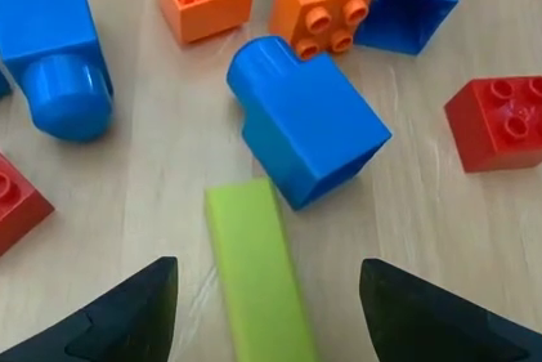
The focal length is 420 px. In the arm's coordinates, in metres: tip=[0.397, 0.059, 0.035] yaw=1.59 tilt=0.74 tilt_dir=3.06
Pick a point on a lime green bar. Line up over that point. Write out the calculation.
Lime green bar: at (265, 295)
Spot straight below the gripper: (258, 299)
Error right in the picture: about 0.002 m
Error up in the picture: about 0.001 m
Picture right, in the arm's axes = (cos(yaw), sin(yaw)) = (cos(1.59), sin(1.59)) = (-0.019, 1.000)
Picture up, in the arm's axes = (-sin(yaw), cos(yaw)) = (-1.000, -0.019)
Move = error right * picture right + error up * picture up = 0.002 * (-0.019, 1.000) + 0.001 * (-1.000, -0.019) = (-0.001, 0.002) m
Target = tip + move = (0.397, 0.059) + (-0.001, 0.002) = (0.396, 0.061) m
Length of the move = sqrt((-0.001)^2 + 0.002^2) = 0.002 m
Lined up already (within 0.02 m)? 0.002 < 0.02, so yes
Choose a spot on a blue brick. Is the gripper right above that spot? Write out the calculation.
Blue brick: at (313, 116)
Spot straight below the gripper: (258, 299)
Error right in the picture: about 0.016 m
Error up in the picture: about 0.056 m
Picture right, in the arm's axes = (cos(yaw), sin(yaw)) = (cos(1.59), sin(1.59)) = (-0.019, 1.000)
Picture up, in the arm's axes = (-sin(yaw), cos(yaw)) = (-1.000, -0.019)
Move = error right * picture right + error up * picture up = 0.016 * (-0.019, 1.000) + 0.056 * (-1.000, -0.019) = (-0.056, 0.015) m
Target = tip + move = (0.397, 0.059) + (-0.056, 0.015) = (0.341, 0.074) m
Length of the move = sqrt((-0.056)^2 + 0.015^2) = 0.058 m
Lined up (within 0.02 m)? 0.058 >= 0.02, so no
